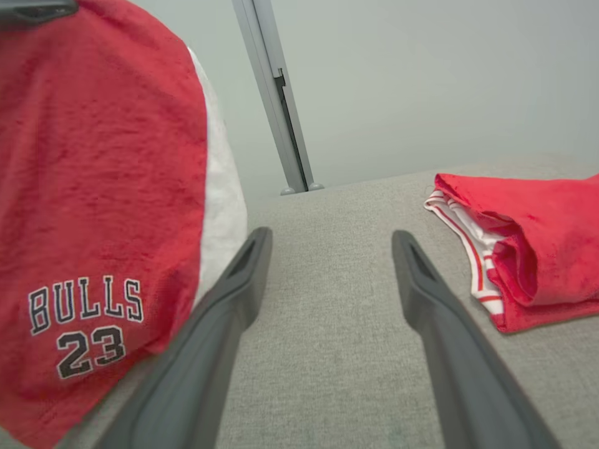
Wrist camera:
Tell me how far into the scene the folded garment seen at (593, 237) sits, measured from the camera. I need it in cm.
Somewhere near 17.6 cm.

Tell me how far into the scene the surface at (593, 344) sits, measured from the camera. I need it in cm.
Somewhere near 15.6 cm.

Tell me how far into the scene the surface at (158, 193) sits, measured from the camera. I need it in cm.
Somewhere near 20.2 cm.

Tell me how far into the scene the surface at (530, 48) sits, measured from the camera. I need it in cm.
Somewhere near 50.5 cm.

